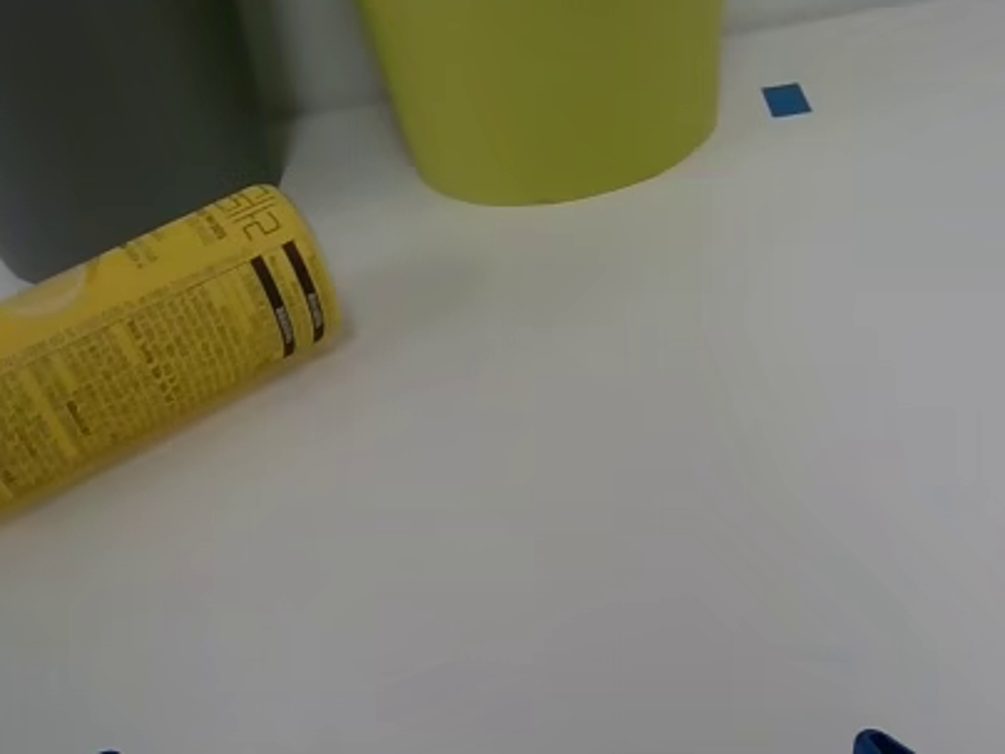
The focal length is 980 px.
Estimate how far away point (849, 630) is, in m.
0.25
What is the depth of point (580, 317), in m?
0.38
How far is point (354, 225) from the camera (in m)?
0.48
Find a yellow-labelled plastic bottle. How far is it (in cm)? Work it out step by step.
Position in the image: (65, 377)
Edge pixels: (63, 275), (139, 440)
Size in the image = √((139 - 63)² + (440 - 275)²) = 182 px
Physical size ≈ 6.3 cm
Depth = focal length × physical size / size in the image = 980 × 6.3 / 182 = 33.9 cm
